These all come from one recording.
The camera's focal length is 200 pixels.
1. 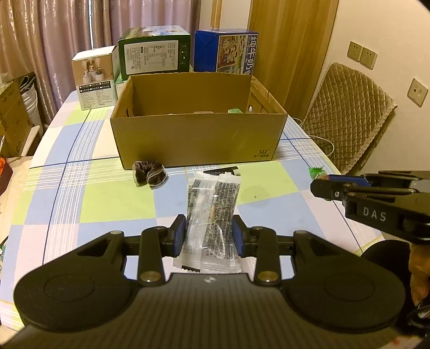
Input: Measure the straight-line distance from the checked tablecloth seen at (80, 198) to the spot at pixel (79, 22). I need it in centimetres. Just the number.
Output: 143.9
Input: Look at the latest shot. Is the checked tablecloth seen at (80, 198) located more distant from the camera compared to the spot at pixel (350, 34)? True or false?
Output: False
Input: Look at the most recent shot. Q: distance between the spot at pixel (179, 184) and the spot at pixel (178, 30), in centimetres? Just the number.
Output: 48.1
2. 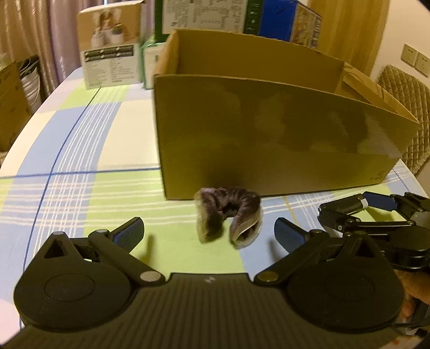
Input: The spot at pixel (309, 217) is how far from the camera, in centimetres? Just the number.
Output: 19.8
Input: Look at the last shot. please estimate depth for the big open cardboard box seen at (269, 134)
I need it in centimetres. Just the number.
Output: 14.6
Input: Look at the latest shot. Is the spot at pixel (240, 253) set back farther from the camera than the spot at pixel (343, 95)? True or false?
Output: False
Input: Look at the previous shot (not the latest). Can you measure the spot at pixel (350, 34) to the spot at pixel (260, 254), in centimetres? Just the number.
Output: 113.4
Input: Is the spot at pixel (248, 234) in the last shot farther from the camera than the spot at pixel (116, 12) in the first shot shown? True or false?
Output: False
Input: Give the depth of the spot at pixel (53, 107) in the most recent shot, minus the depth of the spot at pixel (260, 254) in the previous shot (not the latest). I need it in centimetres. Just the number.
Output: 23.1
